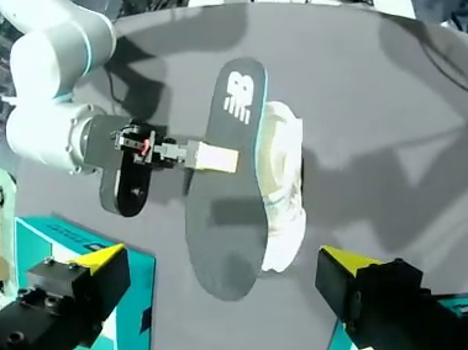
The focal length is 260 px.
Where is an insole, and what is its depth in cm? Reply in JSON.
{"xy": [225, 210], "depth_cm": 26.2}
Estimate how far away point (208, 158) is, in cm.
25.8
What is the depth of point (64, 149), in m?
0.279
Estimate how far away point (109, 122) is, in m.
0.273
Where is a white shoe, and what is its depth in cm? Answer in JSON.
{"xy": [280, 195], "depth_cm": 31.6}
